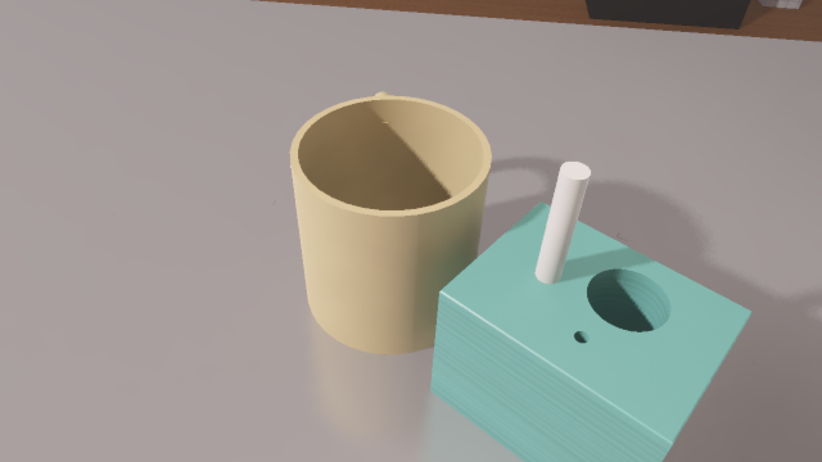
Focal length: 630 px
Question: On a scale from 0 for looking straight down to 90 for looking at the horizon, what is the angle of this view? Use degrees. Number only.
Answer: 46

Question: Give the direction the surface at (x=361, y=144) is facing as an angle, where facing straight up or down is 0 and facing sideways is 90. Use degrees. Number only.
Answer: 90

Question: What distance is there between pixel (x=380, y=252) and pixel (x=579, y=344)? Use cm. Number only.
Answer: 7.7

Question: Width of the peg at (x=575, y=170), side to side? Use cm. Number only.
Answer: 0.9

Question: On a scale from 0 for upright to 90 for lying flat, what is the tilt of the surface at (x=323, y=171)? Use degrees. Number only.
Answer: 0

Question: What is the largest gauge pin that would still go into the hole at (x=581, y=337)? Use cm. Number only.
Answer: 0.5

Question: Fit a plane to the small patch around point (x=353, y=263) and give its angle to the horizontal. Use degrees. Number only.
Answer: 90

